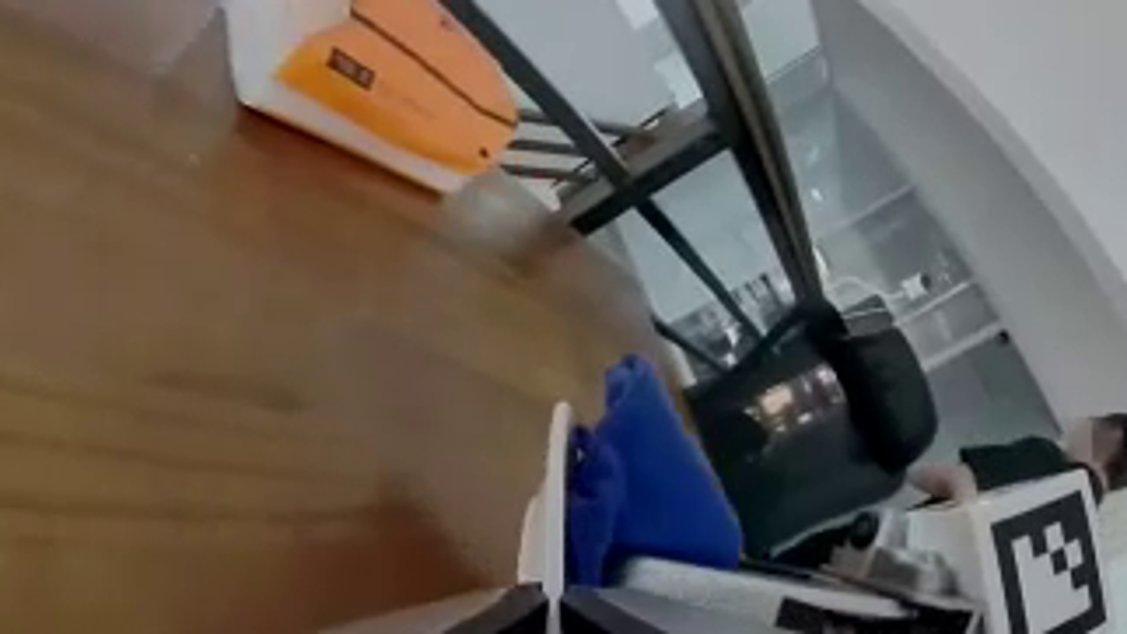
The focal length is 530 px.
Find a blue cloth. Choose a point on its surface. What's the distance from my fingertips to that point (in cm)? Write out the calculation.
Where the fingertips would meet: pixel (577, 576), depth ≈ 11.0 cm
Blue cloth: pixel (638, 481), depth ≈ 17.2 cm
Forward = object depth − fingertip depth = 17.2 − 11.0 = 6.2 cm
Right of the fingertips ≈ 2.5 cm
Down from the fingertips ≈ -0.4 cm
Total distance = √(forward² + right² + down²) = √(6.2² + 2.5² + (-0.4)²) = 6.7 cm
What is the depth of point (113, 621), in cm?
9.4
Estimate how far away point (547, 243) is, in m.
0.492
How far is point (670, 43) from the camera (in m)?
3.387
